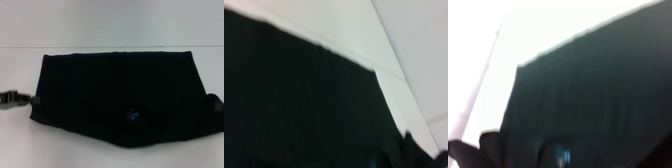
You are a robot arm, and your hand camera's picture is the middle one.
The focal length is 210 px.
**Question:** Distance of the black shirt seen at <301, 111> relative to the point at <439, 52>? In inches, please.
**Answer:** 31.7 inches.

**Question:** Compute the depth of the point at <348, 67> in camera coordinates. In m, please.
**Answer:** 0.560 metres.

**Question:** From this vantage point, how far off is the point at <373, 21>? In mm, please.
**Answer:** 999 millimetres.

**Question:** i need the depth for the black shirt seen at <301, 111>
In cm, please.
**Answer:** 34.0 centimetres.

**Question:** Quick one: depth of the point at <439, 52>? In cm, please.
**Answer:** 93.5 centimetres.

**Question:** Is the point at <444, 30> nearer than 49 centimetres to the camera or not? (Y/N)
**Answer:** N.

